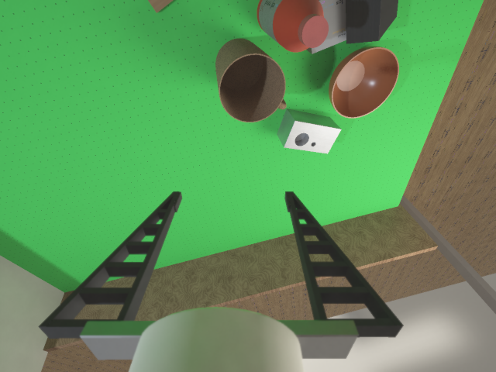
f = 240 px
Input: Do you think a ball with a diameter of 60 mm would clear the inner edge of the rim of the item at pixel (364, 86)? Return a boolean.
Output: true
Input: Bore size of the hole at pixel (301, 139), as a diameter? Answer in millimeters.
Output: 30 mm
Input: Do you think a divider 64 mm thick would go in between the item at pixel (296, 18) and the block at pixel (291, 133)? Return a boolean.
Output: true
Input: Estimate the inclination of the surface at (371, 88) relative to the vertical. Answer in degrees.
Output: 40°
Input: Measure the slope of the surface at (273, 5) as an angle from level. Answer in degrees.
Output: 90°
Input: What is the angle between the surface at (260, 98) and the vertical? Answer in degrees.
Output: 3°
